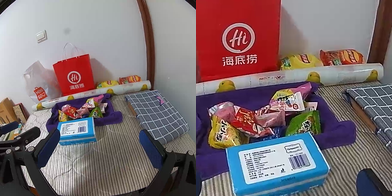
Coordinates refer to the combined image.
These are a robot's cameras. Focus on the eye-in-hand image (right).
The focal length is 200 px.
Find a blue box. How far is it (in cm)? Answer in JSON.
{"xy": [276, 168], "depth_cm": 30.4}
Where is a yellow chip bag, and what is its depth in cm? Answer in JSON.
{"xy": [302, 62], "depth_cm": 63.3}
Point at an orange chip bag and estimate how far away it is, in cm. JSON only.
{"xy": [342, 57], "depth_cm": 68.8}
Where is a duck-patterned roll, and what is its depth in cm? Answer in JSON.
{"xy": [250, 84], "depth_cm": 51.7}
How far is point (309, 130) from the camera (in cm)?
41.0
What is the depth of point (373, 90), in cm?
56.1
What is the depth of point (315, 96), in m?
0.504
